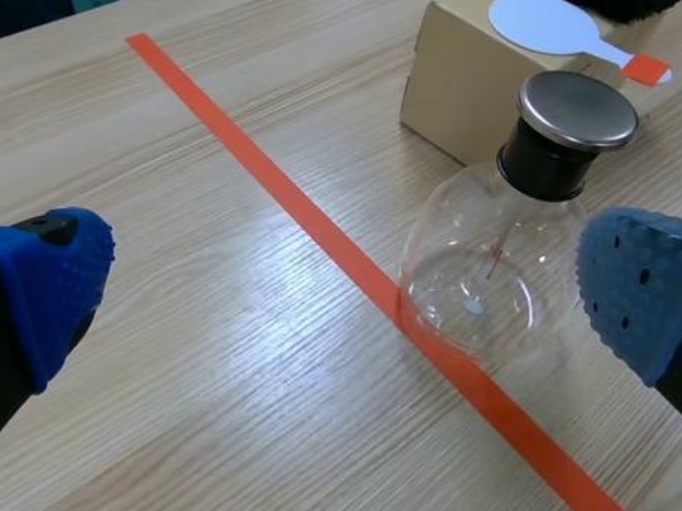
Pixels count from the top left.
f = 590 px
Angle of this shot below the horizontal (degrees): 54
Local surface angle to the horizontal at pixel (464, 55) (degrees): 88
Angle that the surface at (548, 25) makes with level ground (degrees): 2
